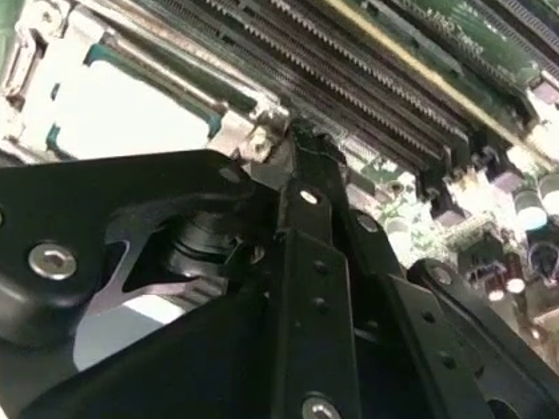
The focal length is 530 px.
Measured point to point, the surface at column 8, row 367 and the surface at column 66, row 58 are 0.104m apart.
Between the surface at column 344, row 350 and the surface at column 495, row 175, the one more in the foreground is the surface at column 344, row 350.
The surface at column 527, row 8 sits 0.113m from the camera.
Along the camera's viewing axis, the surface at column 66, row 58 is 0.145m out.
